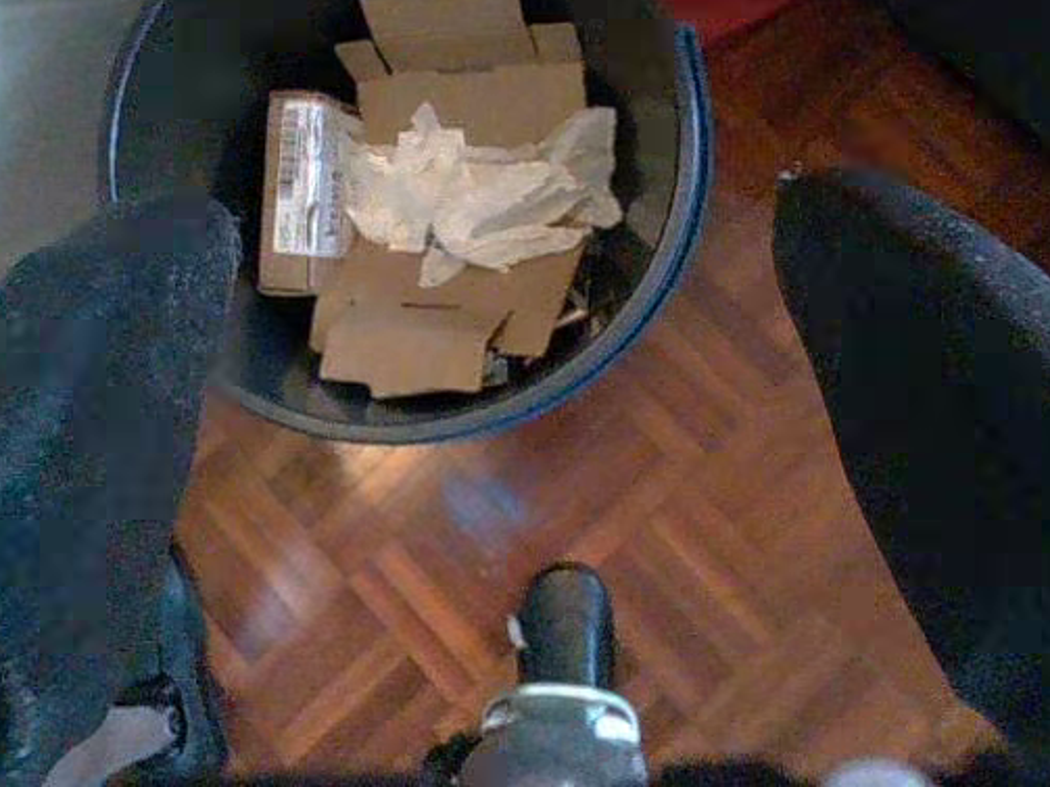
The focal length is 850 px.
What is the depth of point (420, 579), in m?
0.64
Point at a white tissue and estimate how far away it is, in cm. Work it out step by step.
Pixel: (491, 207)
Edges: (348, 200), (609, 182)
Size in pixels = sqrt((609 - 348)**2 + (200 - 182)**2) = 262 px
Real size ~ 17.0 cm
Depth = focal length * real size / size in pixels = 850 * 17.0 / 262 = 55.2 cm
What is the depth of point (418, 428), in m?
0.40
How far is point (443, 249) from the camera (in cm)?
52.4
